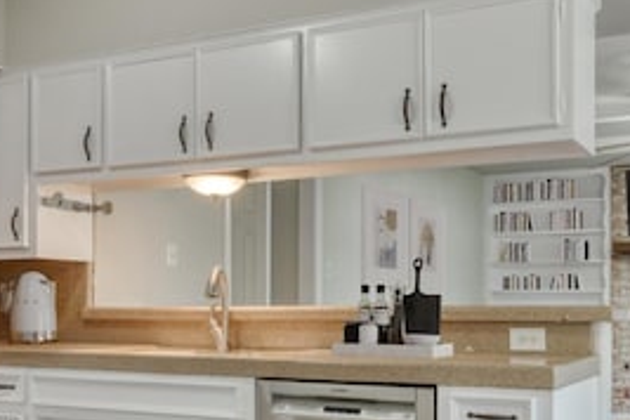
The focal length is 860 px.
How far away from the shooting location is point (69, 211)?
406cm

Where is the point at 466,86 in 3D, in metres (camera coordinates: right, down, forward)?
(0.51, -0.41, 2.92)

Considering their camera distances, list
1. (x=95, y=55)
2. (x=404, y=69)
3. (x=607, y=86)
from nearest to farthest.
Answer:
(x=404, y=69) < (x=95, y=55) < (x=607, y=86)

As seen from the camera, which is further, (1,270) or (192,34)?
(1,270)

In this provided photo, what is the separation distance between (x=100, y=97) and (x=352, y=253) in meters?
1.36

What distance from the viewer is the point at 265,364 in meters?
2.84

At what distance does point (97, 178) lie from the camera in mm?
3746

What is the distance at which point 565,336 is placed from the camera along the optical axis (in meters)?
2.93

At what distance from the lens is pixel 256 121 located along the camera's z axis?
132 inches

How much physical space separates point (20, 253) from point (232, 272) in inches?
36.6

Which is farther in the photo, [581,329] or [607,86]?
[607,86]

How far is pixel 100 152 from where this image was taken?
146 inches

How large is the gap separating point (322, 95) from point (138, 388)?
125cm

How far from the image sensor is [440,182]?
7.20 m

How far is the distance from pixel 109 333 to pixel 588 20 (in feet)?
8.15

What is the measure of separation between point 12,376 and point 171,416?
2.57 feet

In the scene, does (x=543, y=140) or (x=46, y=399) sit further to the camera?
(x=46, y=399)

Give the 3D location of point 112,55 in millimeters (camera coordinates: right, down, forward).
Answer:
(-829, -626, 3735)

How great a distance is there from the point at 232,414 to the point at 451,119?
124 centimetres

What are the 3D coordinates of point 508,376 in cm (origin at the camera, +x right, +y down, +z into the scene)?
(55, 47, 238)

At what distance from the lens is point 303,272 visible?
3802mm

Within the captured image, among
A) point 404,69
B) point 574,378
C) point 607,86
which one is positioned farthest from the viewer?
point 607,86

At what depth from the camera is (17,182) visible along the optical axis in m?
3.94
